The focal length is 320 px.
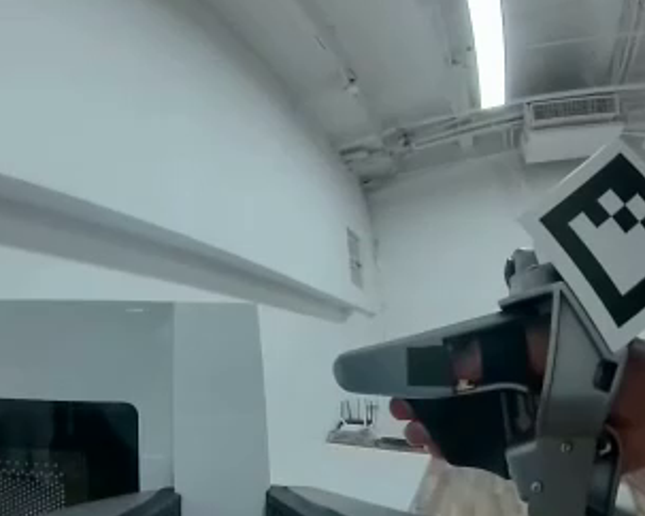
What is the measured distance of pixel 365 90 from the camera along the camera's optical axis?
289.6 centimetres

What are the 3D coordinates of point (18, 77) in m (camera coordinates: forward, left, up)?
(0.648, 0.824, 0.602)

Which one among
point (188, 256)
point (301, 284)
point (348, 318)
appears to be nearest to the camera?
point (188, 256)

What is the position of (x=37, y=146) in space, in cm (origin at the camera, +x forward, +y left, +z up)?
(68.3, 76.4, 36.9)

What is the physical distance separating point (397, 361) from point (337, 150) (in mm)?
3375

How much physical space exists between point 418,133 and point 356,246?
1.28 m

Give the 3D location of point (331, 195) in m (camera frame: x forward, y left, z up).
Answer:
(2.904, -0.081, 0.544)

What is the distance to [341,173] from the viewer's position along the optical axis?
10.936ft

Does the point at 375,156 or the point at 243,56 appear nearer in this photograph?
the point at 243,56

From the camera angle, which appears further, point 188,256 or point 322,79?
point 322,79

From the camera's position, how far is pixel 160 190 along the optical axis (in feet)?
3.62

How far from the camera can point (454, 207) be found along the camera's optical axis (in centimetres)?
367.0

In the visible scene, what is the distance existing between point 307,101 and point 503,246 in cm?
234.9

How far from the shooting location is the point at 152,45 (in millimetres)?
1219

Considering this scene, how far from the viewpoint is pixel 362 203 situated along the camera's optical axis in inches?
152.95

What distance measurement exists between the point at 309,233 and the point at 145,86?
141.4 centimetres

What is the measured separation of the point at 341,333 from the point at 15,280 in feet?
8.65

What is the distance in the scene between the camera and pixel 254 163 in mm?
1787

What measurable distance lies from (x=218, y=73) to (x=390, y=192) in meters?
2.72

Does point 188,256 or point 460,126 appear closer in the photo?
point 188,256

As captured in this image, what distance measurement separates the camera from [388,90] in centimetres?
291.5

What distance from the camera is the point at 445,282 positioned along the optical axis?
3.54 meters

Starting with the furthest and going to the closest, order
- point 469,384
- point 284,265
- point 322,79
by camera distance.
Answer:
point 322,79 → point 284,265 → point 469,384
